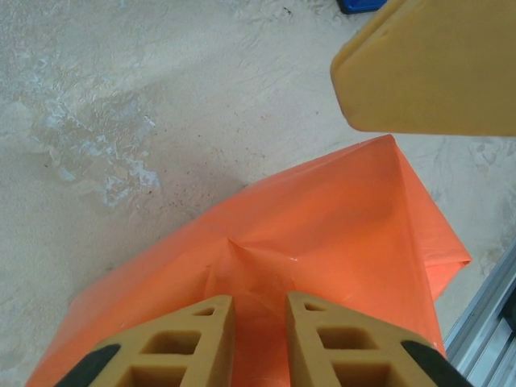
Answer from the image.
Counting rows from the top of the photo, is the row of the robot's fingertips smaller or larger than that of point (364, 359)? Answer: The row number is smaller for the robot's fingertips.
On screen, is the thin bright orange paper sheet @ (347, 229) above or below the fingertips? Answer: In the image, the thin bright orange paper sheet @ (347, 229) is above the fingertips.
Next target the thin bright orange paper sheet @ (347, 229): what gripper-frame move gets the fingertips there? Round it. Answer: Move 0.03 meters right, 0.01 meters up and 0.02 meters forward.
